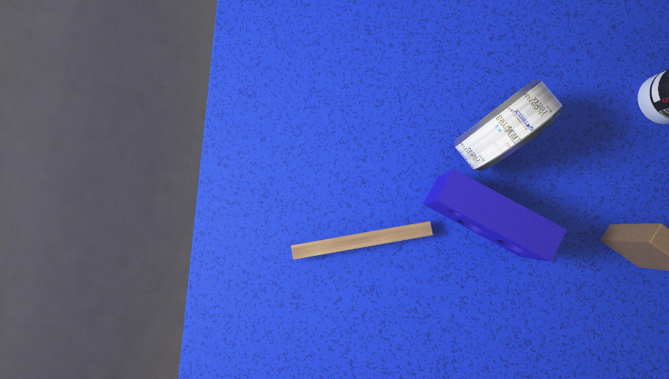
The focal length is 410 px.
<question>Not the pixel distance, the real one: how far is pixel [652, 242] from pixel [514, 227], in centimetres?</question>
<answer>10.5</answer>
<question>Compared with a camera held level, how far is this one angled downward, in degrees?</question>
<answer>84</answer>
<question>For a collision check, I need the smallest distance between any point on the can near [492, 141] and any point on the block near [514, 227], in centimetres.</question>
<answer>1.2</answer>
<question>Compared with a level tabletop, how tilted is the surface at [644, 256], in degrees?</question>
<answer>90</answer>
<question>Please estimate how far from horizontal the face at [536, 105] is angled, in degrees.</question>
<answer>12</answer>
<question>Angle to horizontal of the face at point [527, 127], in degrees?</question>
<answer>11</answer>
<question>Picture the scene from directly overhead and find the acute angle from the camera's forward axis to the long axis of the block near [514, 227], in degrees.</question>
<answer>56</answer>
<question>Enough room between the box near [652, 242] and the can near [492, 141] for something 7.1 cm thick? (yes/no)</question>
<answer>yes</answer>
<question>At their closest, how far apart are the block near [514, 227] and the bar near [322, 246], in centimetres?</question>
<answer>1.2</answer>
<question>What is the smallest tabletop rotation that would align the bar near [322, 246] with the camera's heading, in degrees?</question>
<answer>85</answer>
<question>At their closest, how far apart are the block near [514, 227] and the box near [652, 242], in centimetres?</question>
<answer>6.0</answer>
